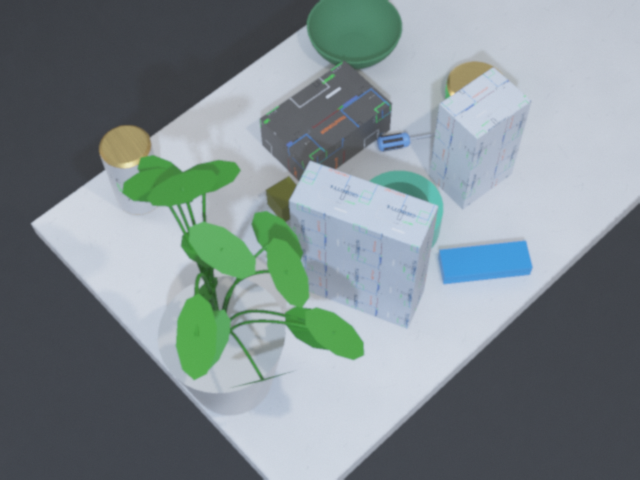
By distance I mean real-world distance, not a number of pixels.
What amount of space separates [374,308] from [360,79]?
1.098 ft

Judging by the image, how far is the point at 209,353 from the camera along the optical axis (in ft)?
2.764

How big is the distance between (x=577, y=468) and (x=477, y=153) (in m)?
0.843

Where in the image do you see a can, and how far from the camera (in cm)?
[124, 162], 128.6 cm

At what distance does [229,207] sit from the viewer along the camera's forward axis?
139.4 cm

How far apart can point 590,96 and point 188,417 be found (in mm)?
953

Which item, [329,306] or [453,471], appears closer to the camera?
[329,306]

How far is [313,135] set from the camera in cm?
137.3

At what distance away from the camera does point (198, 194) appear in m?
0.930

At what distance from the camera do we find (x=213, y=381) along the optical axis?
1.129 m

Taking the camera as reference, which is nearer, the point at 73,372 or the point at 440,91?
the point at 440,91

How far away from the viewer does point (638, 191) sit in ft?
4.588

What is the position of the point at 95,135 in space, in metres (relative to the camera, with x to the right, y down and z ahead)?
(-0.495, -0.230, 2.261)

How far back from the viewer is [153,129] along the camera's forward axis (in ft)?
7.436

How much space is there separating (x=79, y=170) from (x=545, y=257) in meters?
1.203

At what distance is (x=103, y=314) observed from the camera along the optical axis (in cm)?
204.3

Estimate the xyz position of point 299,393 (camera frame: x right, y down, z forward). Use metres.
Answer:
(-0.025, 0.189, 1.260)

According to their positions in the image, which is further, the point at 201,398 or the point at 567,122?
the point at 567,122
